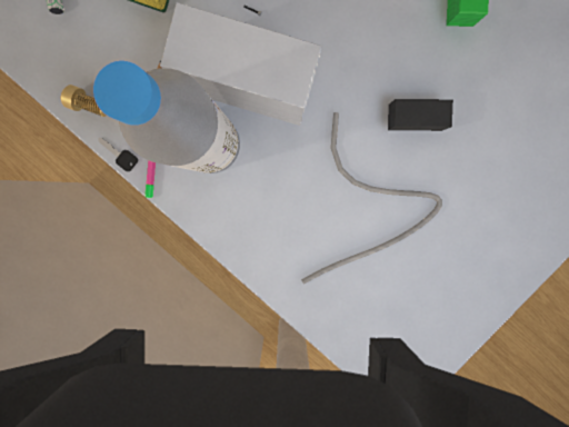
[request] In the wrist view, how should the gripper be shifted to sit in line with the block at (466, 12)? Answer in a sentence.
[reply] To aim the arm at the block at (466, 12), jog it 18.9 cm to the right and 23.6 cm up.
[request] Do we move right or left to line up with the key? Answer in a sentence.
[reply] Measured against the claw, the key lies left.
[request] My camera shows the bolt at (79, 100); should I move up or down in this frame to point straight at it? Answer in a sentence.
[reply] In the camera picture, the vertical way to aim at the bolt at (79, 100) is up.
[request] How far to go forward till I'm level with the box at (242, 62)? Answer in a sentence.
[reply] Looking down the gripper's axis, the fingertips are behind the box at (242, 62) by 17.8 cm.
